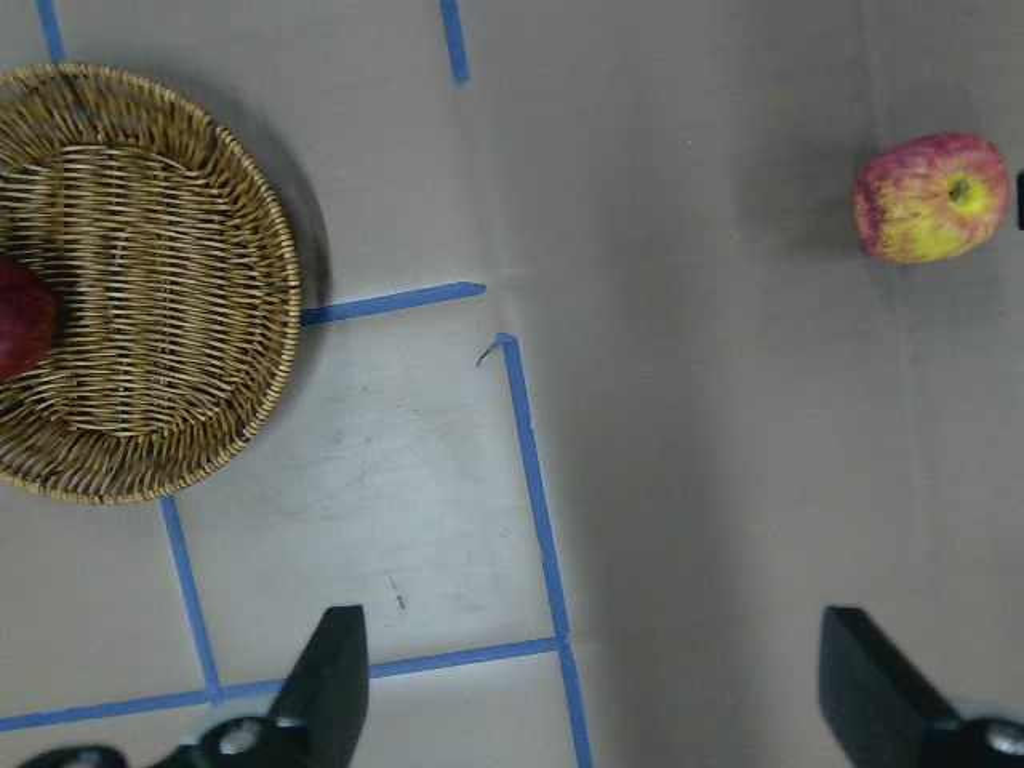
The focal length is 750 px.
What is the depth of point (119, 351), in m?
0.46
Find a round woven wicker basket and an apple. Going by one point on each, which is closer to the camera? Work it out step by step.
Round woven wicker basket: at (136, 207), depth ≈ 44.8 cm
Apple: at (933, 196), depth ≈ 38.2 cm
Depths: 38.2 < 44.8
Closer to the camera: apple
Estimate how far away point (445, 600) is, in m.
0.49
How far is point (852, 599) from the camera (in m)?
0.49
